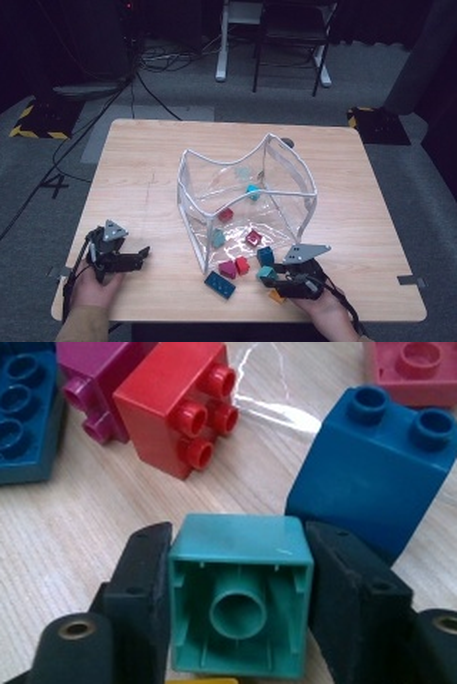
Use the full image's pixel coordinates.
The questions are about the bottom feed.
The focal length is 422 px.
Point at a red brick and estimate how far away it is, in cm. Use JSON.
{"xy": [177, 400], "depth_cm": 11.4}
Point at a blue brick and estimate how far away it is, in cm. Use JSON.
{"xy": [373, 472], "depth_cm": 10.2}
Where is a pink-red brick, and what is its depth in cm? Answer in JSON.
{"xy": [424, 360], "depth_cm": 13.6}
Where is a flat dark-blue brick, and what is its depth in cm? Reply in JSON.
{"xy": [6, 408], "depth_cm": 15.3}
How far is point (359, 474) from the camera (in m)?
0.103
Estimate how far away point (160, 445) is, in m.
0.127
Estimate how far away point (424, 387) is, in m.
0.127
